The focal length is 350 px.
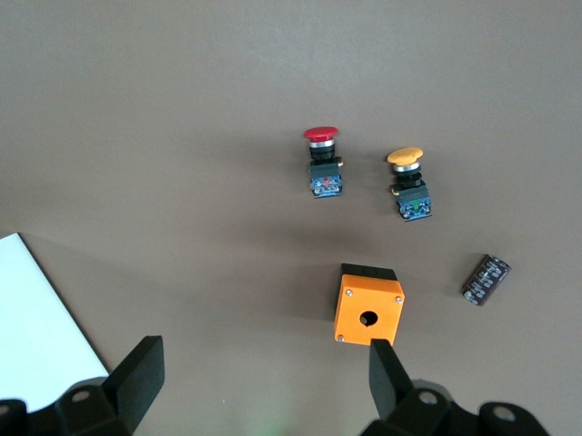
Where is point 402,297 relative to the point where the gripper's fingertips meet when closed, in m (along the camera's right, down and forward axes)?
(0.138, 0.032, 0.247)

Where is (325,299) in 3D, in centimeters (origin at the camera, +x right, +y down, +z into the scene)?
(4.4, 11.1, 48.9)

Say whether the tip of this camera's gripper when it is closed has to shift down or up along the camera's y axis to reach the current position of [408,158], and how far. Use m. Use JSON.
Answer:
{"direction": "up", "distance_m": 0.126}

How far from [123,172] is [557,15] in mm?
516

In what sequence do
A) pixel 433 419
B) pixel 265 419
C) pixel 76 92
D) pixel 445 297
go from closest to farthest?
pixel 433 419 → pixel 76 92 → pixel 445 297 → pixel 265 419

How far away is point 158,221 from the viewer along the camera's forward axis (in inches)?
18.44

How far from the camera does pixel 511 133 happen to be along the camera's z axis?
0.40 meters

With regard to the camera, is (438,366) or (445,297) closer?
(445,297)

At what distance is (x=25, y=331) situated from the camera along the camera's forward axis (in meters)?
0.46

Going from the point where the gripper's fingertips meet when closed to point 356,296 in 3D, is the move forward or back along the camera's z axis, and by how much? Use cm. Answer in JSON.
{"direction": "forward", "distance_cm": 25.1}

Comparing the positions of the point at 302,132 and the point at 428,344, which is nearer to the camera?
the point at 302,132

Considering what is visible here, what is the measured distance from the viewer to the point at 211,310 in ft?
1.68

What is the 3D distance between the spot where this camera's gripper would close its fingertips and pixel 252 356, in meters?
0.40

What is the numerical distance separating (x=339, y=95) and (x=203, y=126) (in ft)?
0.54

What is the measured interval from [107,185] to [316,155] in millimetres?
276

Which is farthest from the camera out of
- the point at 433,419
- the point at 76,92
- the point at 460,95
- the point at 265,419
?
the point at 265,419

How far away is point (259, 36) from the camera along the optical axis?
383 millimetres

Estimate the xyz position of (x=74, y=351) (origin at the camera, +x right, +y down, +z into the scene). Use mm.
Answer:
(-334, 203, 532)

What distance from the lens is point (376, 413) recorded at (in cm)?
55.4

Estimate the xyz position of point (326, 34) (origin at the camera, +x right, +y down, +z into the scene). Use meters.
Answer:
(0.035, -0.200, 0.377)

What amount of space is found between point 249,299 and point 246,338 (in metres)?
0.07

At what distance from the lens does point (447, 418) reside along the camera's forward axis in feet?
0.32

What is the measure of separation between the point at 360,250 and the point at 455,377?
0.833 ft

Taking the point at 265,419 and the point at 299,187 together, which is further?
the point at 265,419

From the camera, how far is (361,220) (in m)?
0.45

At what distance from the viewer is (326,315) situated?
1.635ft

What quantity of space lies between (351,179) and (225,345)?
31.3cm
